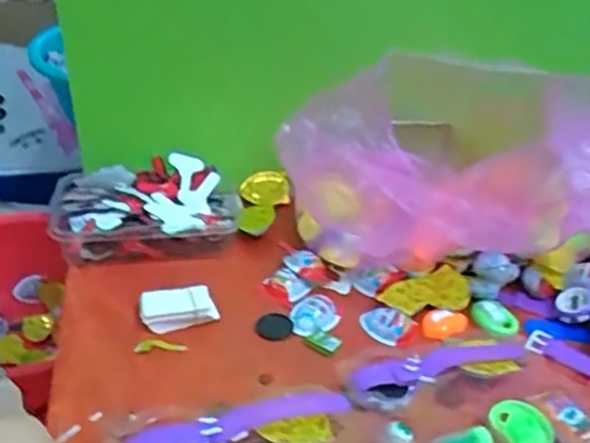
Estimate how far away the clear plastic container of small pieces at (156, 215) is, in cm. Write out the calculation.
Opposite edges: (49, 217), (241, 204)
True size ≈ 18.6 cm
Size in the image = √((241 - 49)² + (217 - 204)²) = 192 px
Focal length ≈ 660 px
Distance = focal length × true size / size in the image = 660 × 18.6 / 192 = 63.9 cm
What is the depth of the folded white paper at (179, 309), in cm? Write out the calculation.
Opposite edges: (139, 316), (212, 298)
True size ≈ 6.2 cm
Size in the image = √((212 - 139)² + (316 - 298)²) = 75 px
Distance = focal length × true size / size in the image = 660 × 6.2 / 75 = 54.6 cm
